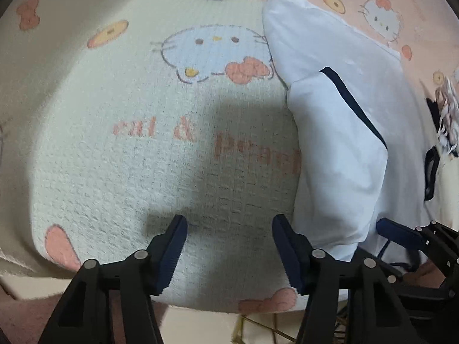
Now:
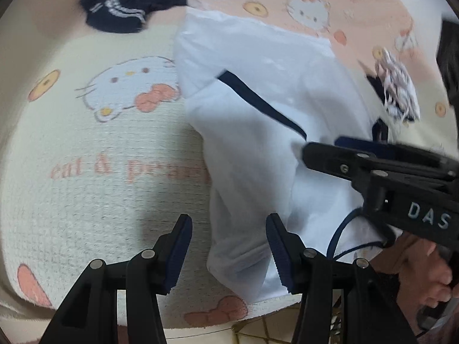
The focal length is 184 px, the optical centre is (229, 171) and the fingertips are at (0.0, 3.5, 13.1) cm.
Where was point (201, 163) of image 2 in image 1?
[292, 151]
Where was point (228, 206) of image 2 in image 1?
[314, 200]
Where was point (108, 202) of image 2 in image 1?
[187, 173]
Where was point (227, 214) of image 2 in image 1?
[311, 208]
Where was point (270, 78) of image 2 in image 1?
[352, 81]
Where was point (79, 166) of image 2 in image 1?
[154, 126]
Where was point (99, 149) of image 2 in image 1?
[181, 111]
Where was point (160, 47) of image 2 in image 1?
[247, 20]
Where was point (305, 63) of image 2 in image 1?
[380, 73]
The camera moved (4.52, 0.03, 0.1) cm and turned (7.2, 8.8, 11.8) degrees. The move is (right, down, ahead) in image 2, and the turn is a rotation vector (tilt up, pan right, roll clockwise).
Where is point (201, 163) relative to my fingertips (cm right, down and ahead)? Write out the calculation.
In image 1: (292, 151)
Lens distortion: small
Without the rotation = (292, 151) rotated by (-7.2, -8.8, -11.8) degrees = (259, 165)
Shift in x = 259 - 201 = 58 px
Pixels from centre = 259 - 229 = 30 px
Depth = (focal length · move right - pixels from centre · move ahead) / shift = (184 · 4.52 - 30 · 0.1) / 58 = (831.68 - 3) / 58 = 828.68 / 58 = 14.3 cm
Right of the camera = (x - centre x) · depth / focal length = (201 - 229) · 14.3 / 184 = -2.2 cm
Down from the camera = (y - centre y) · depth / focal length = (163 - 171) · 14.3 / 184 = -0.6 cm
Offset = (right, down, depth) - fingertips = (-2.2, -0.6, 14.3) - (0.0, 3.5, 13.1) = (-2.2, -4.1, 1.2) cm
Is that point where the fingertips would close? no
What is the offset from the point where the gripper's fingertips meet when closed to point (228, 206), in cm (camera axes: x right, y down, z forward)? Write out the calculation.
In image 1: (314, 200)
Lens distortion: too large to triangulate
Depth by eye ≈ 12.4 cm
Right of the camera = (x - centre x) · depth / focal length = (228 - 229) · 12.4 / 184 = -0.1 cm
Down from the camera = (y - centre y) · depth / focal length = (206 - 171) · 12.4 / 184 = 2.4 cm
Offset = (right, down, depth) - fingertips = (-0.1, 2.4, 12.4) - (0.0, 3.5, 13.1) = (-0.1, -1.1, -0.7) cm
Is that point where the fingertips would close? maybe
